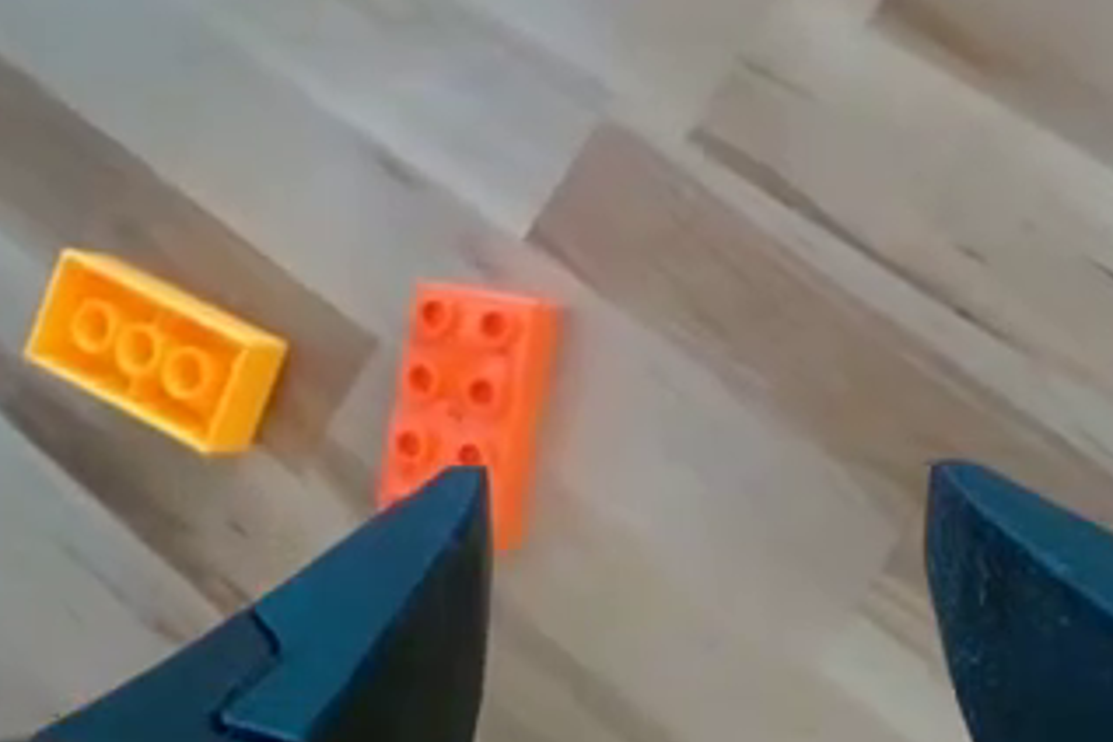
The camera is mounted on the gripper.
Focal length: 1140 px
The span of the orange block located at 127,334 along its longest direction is 2.6 inches.
